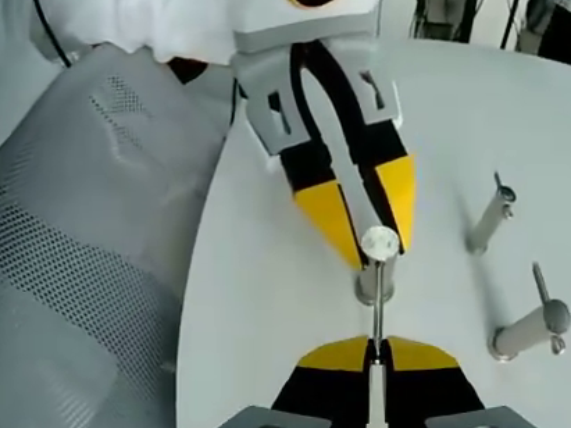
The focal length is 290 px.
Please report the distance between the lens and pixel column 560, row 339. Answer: 0.083m from the camera.
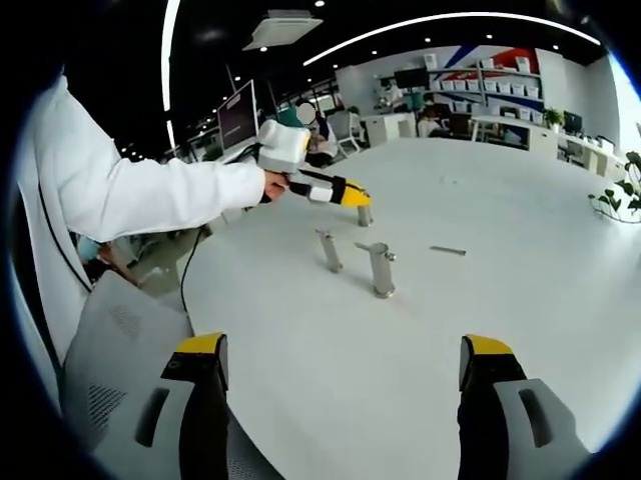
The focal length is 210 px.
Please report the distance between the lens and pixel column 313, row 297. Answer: 0.261m from the camera.
